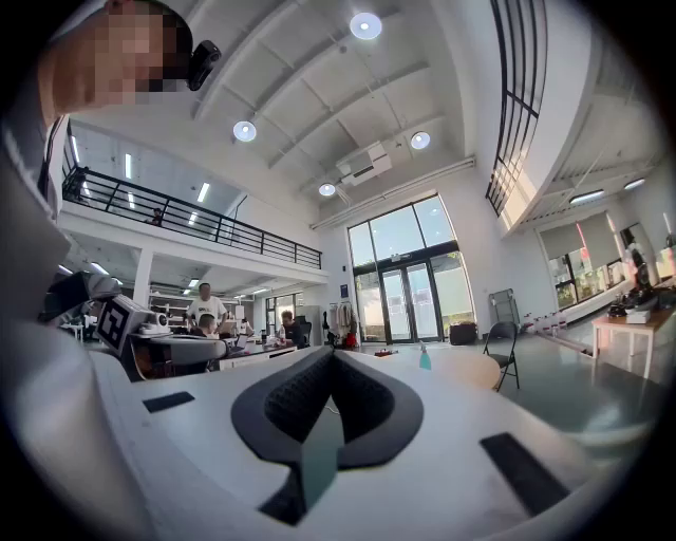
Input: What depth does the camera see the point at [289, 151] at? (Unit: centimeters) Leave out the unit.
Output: 381.8
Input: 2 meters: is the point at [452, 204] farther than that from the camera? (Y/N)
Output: Y
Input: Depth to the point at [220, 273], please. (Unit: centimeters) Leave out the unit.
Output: 371.4
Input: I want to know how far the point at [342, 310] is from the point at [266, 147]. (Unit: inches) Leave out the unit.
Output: 209.1
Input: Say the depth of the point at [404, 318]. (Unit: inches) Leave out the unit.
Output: 166.6
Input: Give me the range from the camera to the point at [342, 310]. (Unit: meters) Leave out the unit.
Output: 4.621
